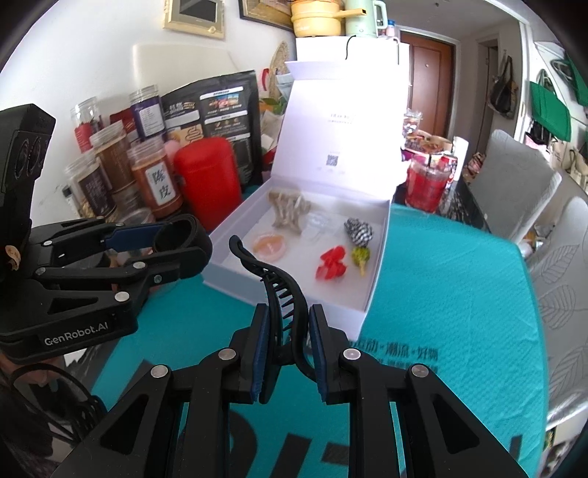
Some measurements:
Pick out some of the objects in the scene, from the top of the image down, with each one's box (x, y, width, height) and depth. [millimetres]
white cardboard box: [203, 61, 205, 279]; 349 mm
black foil pouch: [162, 71, 100, 117]; 368 mm
spice jar: [129, 85, 38, 56]; 270 mm
spice jar: [90, 121, 45, 72]; 219 mm
spice jar: [128, 136, 55, 83]; 250 mm
red canister: [174, 137, 68, 94]; 308 mm
red glass cup: [405, 155, 46, 58]; 349 mm
red hair clip: [315, 246, 32, 34]; 280 mm

